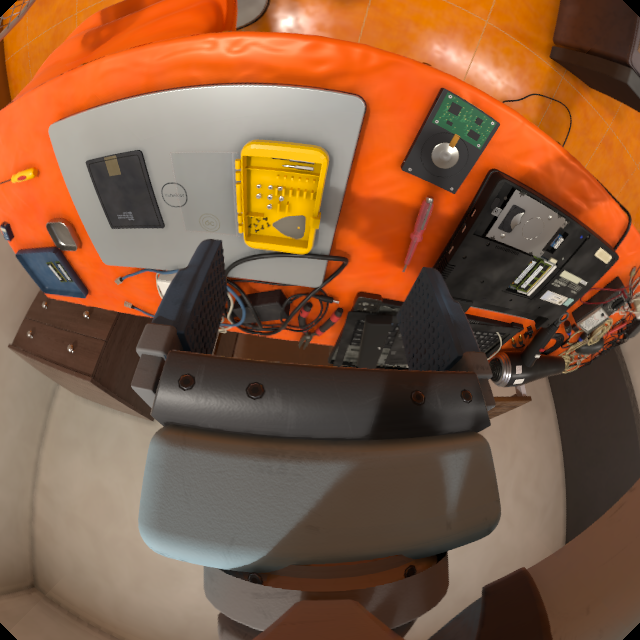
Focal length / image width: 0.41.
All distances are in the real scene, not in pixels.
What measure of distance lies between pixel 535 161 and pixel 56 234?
0.74m

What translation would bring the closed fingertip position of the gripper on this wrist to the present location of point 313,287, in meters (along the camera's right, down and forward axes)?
(-0.010, -0.030, 0.275)

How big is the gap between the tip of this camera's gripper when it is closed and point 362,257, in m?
0.24

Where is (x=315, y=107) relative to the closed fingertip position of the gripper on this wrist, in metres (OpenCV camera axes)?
(-0.004, -0.162, 0.046)

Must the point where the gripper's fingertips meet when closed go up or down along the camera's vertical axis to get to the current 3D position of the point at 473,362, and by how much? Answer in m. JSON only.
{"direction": "down", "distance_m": 0.035}

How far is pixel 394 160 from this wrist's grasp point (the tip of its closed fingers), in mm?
193

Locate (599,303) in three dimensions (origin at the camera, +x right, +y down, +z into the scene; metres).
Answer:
(0.575, -0.034, 0.327)

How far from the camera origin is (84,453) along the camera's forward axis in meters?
1.09

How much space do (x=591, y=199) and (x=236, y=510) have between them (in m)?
0.47

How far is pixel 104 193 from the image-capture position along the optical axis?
0.755 ft

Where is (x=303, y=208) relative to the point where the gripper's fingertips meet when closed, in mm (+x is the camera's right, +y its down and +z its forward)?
(-18, -99, 136)

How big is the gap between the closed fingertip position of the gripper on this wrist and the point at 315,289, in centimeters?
26.4

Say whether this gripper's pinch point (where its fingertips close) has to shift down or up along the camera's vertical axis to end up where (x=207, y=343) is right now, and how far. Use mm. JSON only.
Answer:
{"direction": "down", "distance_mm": 29}

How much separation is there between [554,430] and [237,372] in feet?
10.35

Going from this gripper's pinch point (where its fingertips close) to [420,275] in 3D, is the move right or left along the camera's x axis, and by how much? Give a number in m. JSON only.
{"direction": "right", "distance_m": 0.049}

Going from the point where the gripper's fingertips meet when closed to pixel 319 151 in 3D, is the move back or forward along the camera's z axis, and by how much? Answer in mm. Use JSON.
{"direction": "forward", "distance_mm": 70}

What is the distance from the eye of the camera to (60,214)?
0.27 metres

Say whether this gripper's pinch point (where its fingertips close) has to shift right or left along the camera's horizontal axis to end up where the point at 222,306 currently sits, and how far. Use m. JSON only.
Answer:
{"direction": "left", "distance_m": 0.049}

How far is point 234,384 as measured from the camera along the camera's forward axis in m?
0.06

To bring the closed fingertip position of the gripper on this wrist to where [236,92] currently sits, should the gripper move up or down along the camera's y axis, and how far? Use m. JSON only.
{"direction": "up", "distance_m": 0.176}
